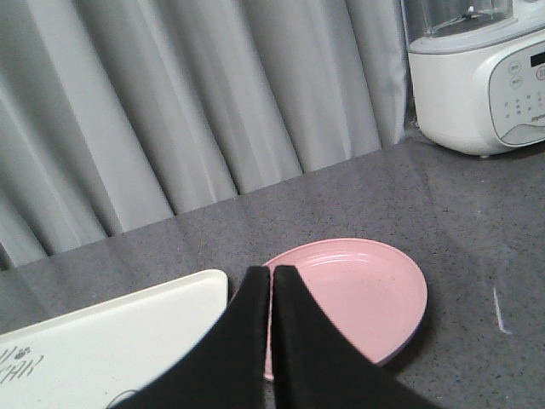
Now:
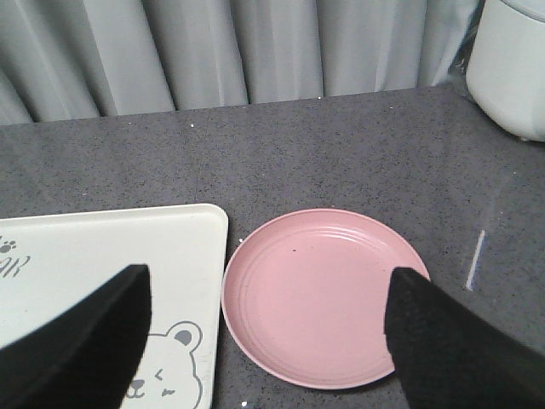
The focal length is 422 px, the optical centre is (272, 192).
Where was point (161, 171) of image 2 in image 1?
[164, 261]
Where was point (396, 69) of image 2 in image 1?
[358, 136]
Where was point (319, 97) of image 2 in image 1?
[299, 175]
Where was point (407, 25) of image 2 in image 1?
[355, 98]
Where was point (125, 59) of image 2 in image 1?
[124, 178]
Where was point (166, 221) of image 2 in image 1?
[170, 294]
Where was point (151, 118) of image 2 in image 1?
[153, 226]
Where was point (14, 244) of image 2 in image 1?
[28, 349]
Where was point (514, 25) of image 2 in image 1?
[434, 65]
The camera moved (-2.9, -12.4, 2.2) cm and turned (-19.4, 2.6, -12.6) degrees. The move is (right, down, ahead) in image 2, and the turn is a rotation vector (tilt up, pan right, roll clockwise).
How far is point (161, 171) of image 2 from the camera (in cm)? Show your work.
Same point in image 1: (164, 261)
Lens distortion: small
Without the rotation = (164, 261) rotated by (19.4, -2.6, 12.6) degrees = (145, 90)
Disparity in y = 90 - 171 = -81 px
Pixels from centre = 90 - 192 = -102 px
Depth = (focal length * move down - pixels from centre * move ahead) / disparity = (422 * (-12.4) - (-102) * 2.2) / (-81) = (-5232.8 - (-224.4)) / (-81) = -5008.4 / (-81) = 61.8 cm
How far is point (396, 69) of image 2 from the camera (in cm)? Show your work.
Same point in image 1: (358, 136)
Lens distortion: small
Without the rotation = (358, 136) rotated by (19.4, -2.6, 12.6) degrees = (374, 1)
Disparity in y = 1 - 69 = -68 px
Pixels from centre = 1 - 192 = -191 px
Depth = (focal length * move down - pixels from centre * move ahead) / disparity = (422 * (-12.4) - (-191) * 2.2) / (-68) = (-5232.8 - (-420.2)) / (-68) = -4812.6 / (-68) = 70.8 cm
